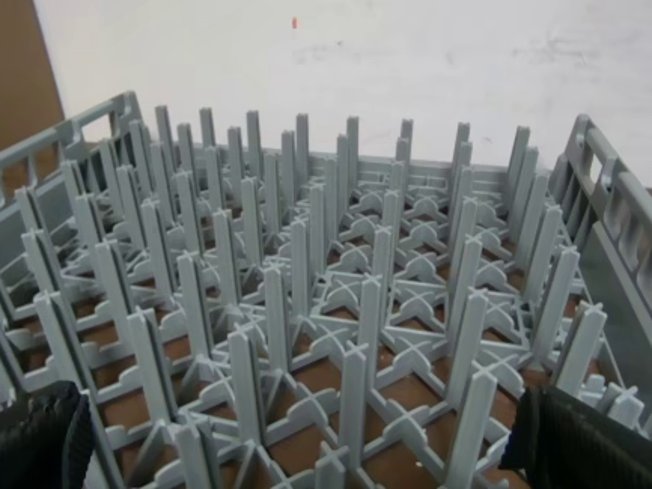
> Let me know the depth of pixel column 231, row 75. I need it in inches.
23.5 in.
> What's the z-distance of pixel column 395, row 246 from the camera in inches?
15.4 in.
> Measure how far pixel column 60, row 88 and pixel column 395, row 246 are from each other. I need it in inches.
21.4 in.
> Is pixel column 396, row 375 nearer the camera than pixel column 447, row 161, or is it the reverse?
Pixel column 396, row 375.
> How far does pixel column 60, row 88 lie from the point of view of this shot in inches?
25.7 in.
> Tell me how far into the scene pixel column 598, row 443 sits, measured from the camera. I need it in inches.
2.9 in.
